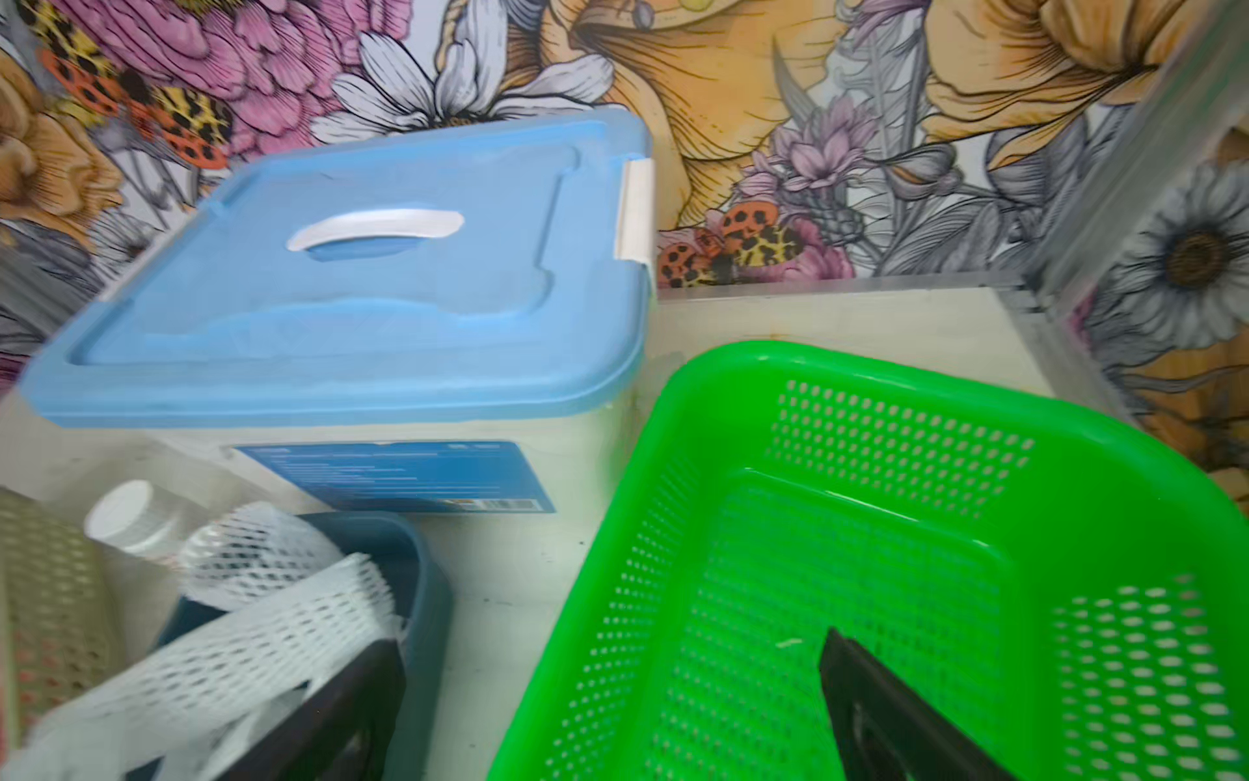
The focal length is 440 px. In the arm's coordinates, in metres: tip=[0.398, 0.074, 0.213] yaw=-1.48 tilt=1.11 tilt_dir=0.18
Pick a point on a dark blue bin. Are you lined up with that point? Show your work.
Dark blue bin: pixel (379, 535)
Spot straight below the gripper: (670, 722)
Offset right in the picture ≈ -0.200 m
Offset up in the picture ≈ 0.102 m
Picture right, in the arm's axes = (cos(yaw), sin(yaw)) = (cos(-1.48), sin(-1.48)) = (0.091, -0.996)
Picture up, in the arm's axes = (-sin(yaw), cos(yaw)) = (0.996, 0.091)
Move = offset right × picture right + offset up × picture up = -0.200 × (0.091, -0.996) + 0.102 × (0.996, 0.091) = (0.083, 0.208) m
New position = tip + move = (0.398, 0.074) + (0.083, 0.208) = (0.481, 0.282) m
Length of the move = √(0.083² + 0.208²) = 0.224 m
Lined up (within 0.02 m)? 0.224 ≥ 0.02, so no
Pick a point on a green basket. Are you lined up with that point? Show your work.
Green basket: pixel (965, 522)
Spot straight below the gripper: (670, 722)
Offset right in the picture ≈ 0.196 m
Offset up in the picture ≈ 0.100 m
Picture right, in the arm's axes = (cos(yaw), sin(yaw)) = (cos(-1.48), sin(-1.48)) = (0.091, -0.996)
Picture up, in the arm's axes = (-sin(yaw), cos(yaw)) = (0.996, 0.091)
Move = offset right × picture right + offset up × picture up = 0.196 × (0.091, -0.996) + 0.100 × (0.996, 0.091) = (0.117, -0.186) m
New position = tip + move = (0.398, 0.074) + (0.117, -0.186) = (0.515, -0.112) m
Length of the move = √(0.117² + (-0.186)²) = 0.220 m
Lined up (within 0.02 m)? 0.220 ≥ 0.02, so no
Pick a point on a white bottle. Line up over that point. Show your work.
White bottle: pixel (140, 519)
Spot straight below the gripper: (670, 722)
Offset right in the picture ≈ -0.358 m
Offset up in the picture ≈ 0.104 m
Picture right, in the arm's axes = (cos(yaw), sin(yaw)) = (cos(-1.48), sin(-1.48)) = (0.091, -0.996)
Picture up, in the arm's axes = (-sin(yaw), cos(yaw)) = (0.996, 0.091)
Move = offset right × picture right + offset up × picture up = -0.358 × (0.091, -0.996) + 0.104 × (0.996, 0.091) = (0.071, 0.366) m
New position = tip + move = (0.398, 0.074) + (0.071, 0.366) = (0.469, 0.440) m
Length of the move = √(0.071² + 0.366²) = 0.373 m
Already lined up (within 0.02 m)? 0.373 ≥ 0.02, so no
